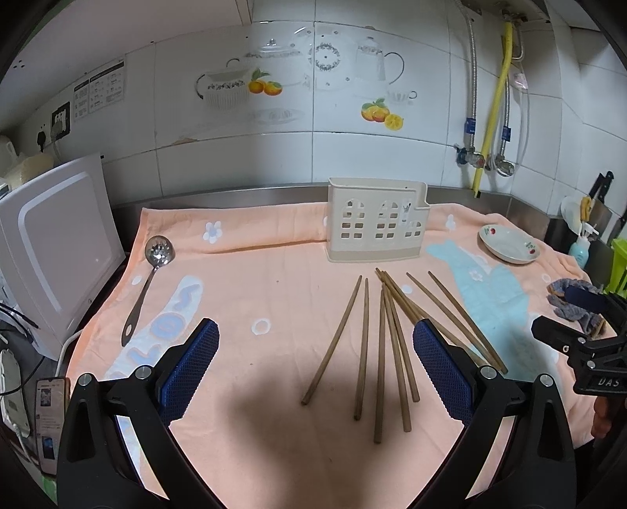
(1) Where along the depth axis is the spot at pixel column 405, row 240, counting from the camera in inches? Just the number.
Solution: 16.9
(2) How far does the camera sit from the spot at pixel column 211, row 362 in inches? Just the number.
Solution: 9.4
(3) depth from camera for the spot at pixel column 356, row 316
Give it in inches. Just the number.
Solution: 12.5
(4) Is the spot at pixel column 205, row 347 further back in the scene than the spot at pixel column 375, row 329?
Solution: no
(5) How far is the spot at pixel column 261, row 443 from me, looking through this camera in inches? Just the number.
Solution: 6.5
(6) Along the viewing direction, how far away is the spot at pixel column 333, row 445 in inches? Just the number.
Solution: 6.5
